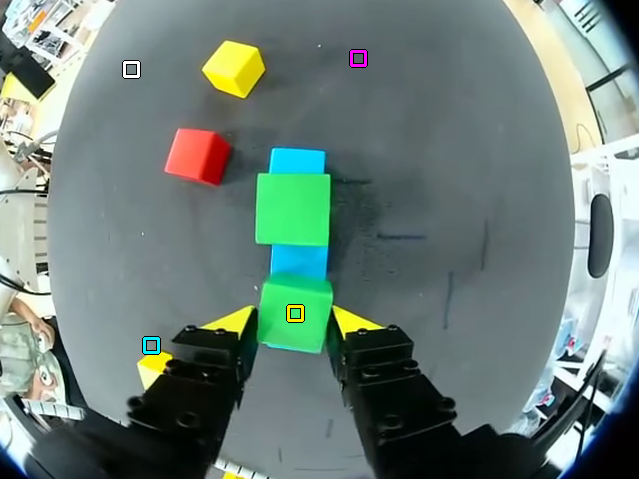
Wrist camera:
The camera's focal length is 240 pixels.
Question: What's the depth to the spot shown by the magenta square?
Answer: approximately 14.4 centimetres

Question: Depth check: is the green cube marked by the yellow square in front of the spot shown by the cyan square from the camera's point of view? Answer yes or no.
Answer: yes

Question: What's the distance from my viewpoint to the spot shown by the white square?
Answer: approximately 14.1 centimetres

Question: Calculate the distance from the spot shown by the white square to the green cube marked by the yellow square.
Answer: approximately 28.8 centimetres

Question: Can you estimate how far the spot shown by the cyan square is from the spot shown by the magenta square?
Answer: approximately 30.3 centimetres

